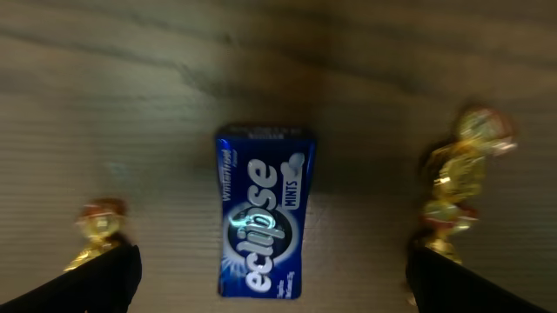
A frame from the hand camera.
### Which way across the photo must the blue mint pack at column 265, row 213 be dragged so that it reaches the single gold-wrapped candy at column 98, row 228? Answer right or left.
Left

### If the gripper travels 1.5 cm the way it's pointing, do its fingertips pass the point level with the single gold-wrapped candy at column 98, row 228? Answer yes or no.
No

